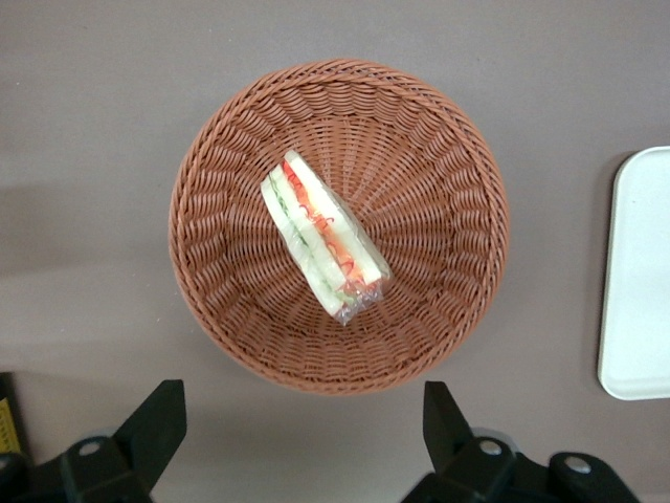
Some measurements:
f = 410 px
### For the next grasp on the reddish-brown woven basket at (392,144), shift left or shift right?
right

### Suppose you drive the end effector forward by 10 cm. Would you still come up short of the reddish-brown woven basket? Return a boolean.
true

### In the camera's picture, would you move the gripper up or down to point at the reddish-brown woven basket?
up

